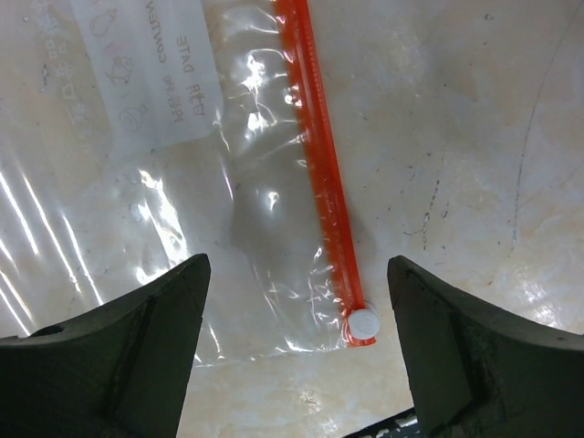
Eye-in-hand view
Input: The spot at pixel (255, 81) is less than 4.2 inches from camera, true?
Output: No.
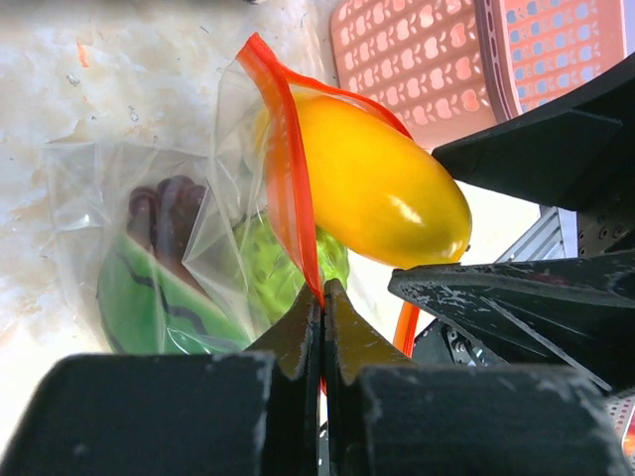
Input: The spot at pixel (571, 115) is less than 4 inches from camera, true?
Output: No.
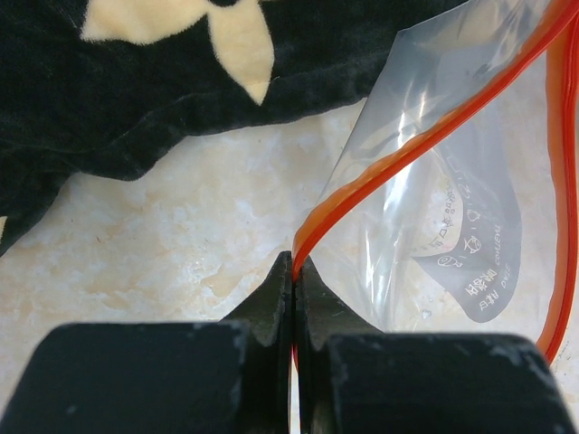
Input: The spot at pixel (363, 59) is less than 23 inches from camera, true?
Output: Yes.
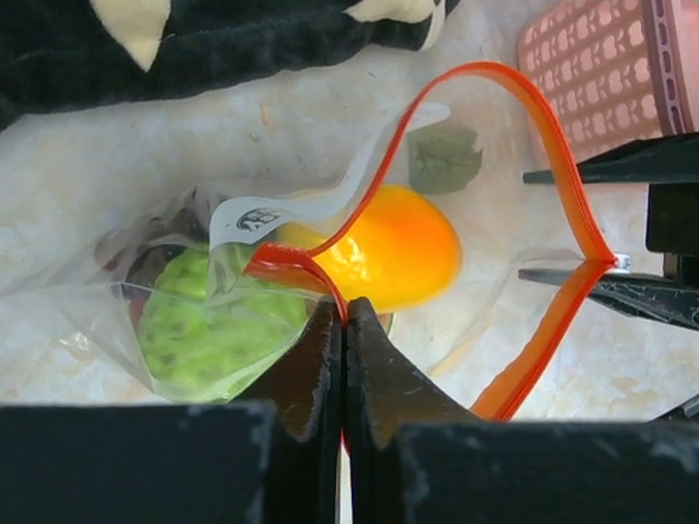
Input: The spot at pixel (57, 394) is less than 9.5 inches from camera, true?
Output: No.
